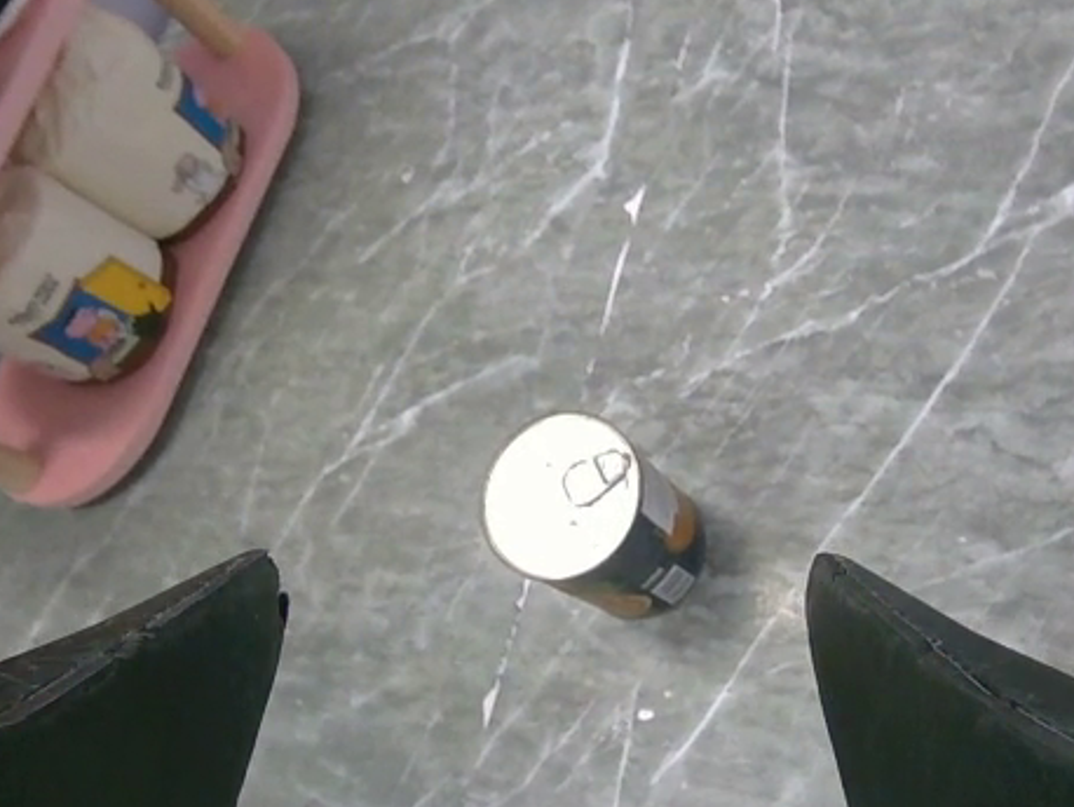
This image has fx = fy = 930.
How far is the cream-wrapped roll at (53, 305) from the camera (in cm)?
60.5
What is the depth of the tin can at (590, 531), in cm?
39.3
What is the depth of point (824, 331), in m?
0.48
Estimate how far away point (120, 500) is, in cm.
65.1
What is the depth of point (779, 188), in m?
0.52
